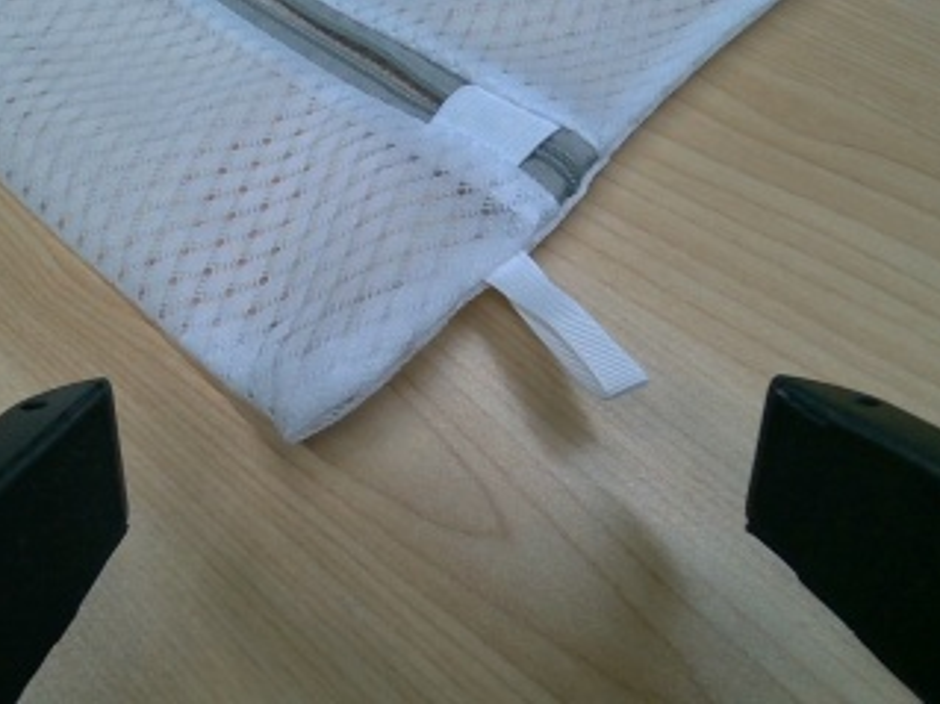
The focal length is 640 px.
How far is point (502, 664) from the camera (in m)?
0.104
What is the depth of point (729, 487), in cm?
11.7
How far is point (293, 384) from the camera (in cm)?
12.1
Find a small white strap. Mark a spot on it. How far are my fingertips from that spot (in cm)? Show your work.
Where the fingertips would meet: at (426, 387), depth ≈ 11.2 cm
Small white strap: at (570, 325), depth ≈ 12.5 cm
Forward = object depth − fingertip depth = 12.5 − 11.2 = 1.3 cm
Right of the fingertips ≈ 2.9 cm
Down from the fingertips ≈ -1.1 cm
Distance = √(forward² + right² + down²) = √(1.3² + 2.9² + (-1.1)²) = 3.4 cm
